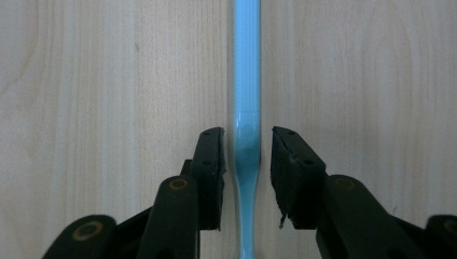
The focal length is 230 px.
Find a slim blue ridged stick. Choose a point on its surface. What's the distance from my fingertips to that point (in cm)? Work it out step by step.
Where the fingertips would meet: at (248, 145), depth ≈ 11.4 cm
Slim blue ridged stick: at (248, 151), depth ≈ 9.8 cm
Forward = object depth - fingertip depth = 9.8 - 11.4 = -1.6 cm
Right of the fingertips ≈ -0.1 cm
Down from the fingertips ≈ 0.2 cm
Straight-line distance = √(forward² + right² + down²) = √((-1.6)² + (-0.1)² + 0.2²) = 1.6 cm
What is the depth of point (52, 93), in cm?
11.8
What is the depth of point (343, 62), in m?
0.122
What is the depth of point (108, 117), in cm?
11.9
